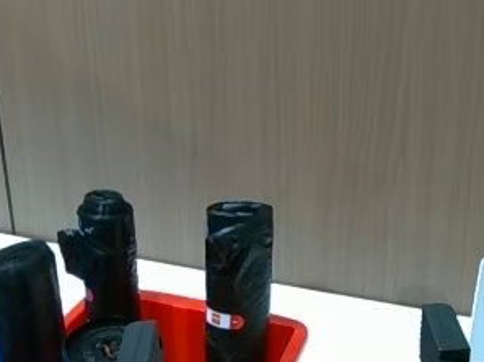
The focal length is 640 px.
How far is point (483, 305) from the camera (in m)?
0.47
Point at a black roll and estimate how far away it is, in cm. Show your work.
Location: (237, 224)
Edge pixels: (207, 319), (266, 319)
Apparent size = 266 − 207 = 59 px
Real size ≈ 4.0 cm
Depth = focal length × real size ÷ apparent size = 640 × 4.0 ÷ 59 = 43.4 cm
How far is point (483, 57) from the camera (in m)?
0.53
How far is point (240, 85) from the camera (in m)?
0.61
